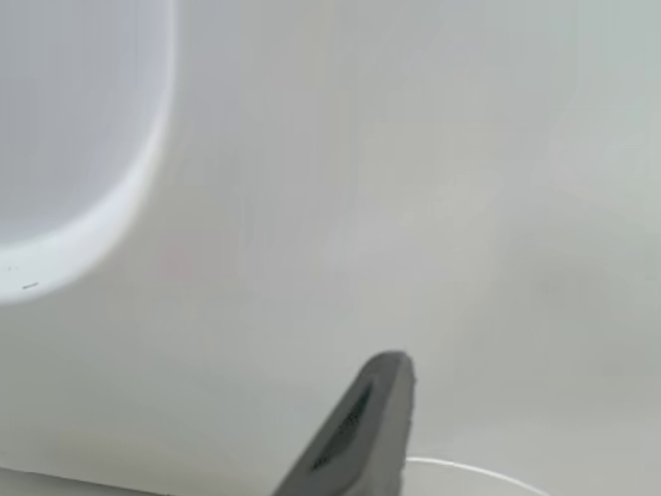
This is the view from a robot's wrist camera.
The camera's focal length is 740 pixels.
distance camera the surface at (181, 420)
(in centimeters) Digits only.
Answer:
35.7
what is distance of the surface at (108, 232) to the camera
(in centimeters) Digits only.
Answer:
25.2
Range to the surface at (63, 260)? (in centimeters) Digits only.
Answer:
28.3
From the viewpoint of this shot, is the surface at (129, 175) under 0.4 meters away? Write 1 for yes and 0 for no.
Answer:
1
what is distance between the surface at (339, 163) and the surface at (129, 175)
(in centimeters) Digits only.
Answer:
8.0
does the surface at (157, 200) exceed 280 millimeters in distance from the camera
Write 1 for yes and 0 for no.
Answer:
0
